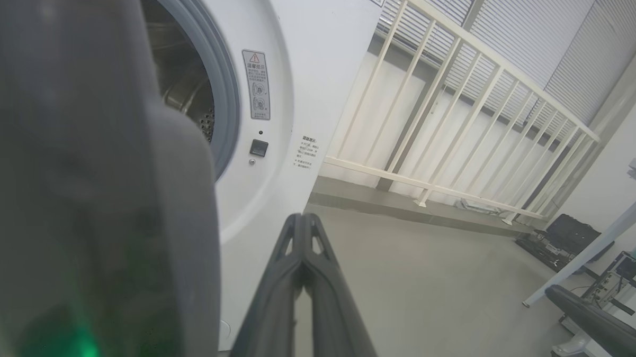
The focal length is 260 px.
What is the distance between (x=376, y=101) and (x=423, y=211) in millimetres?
675

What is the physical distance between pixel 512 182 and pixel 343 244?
1300 mm

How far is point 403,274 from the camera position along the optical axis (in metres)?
1.02

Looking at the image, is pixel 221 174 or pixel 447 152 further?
pixel 447 152

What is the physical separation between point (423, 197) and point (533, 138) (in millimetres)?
734

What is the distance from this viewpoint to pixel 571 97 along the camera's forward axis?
153.0 centimetres

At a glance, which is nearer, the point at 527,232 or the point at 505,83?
the point at 505,83

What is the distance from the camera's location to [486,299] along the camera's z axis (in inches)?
41.80

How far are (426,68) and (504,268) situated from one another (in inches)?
43.27

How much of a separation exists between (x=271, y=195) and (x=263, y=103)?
130 mm

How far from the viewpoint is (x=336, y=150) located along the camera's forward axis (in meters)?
1.36

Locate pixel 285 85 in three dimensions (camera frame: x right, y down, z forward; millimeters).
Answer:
(-40, -113, 316)

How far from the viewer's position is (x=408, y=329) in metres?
0.78

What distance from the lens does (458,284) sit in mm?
1090

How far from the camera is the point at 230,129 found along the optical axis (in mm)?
319

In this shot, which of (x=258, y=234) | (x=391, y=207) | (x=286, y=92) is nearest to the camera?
(x=286, y=92)

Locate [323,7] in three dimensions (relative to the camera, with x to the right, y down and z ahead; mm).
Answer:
(6, -186, 277)

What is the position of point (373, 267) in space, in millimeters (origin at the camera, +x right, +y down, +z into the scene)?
(208, 338, 994)

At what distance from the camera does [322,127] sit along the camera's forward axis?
1.143ft

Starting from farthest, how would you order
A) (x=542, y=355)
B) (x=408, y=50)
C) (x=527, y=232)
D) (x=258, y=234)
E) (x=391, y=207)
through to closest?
1. (x=527, y=232)
2. (x=391, y=207)
3. (x=408, y=50)
4. (x=542, y=355)
5. (x=258, y=234)

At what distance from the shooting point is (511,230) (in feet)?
5.78

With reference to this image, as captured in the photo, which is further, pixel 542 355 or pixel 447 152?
pixel 447 152

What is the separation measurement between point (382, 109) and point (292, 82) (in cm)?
112.2
